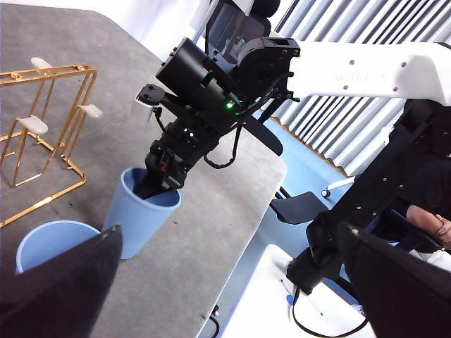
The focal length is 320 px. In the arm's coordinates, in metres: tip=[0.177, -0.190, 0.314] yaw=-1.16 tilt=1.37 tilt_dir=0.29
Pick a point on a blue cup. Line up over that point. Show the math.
Blue cup: pixel (139, 216)
Where the gripper would land: below the picture
Gap right in the picture ≈ -0.015 m
Gap up in the picture ≈ 0.193 m
Picture right, in the arm's axes = (cos(yaw), sin(yaw)) = (cos(-1.16), sin(-1.16)) = (0.399, -0.917)
Picture up, in the arm's axes = (-sin(yaw), cos(yaw)) = (0.917, 0.399)
Move = gap right × picture right + gap up × picture up = -0.015 × (0.399, -0.917) + 0.193 × (0.917, 0.399) = (0.171, 0.091) m
Target = tip + move = (0.177, -0.190) + (0.171, 0.091) = (0.348, -0.099) m
Length of the move = √(0.171² + 0.091²) = 0.194 m
Lined up already (within 0.02 m)? 0.194 ≥ 0.02, so no
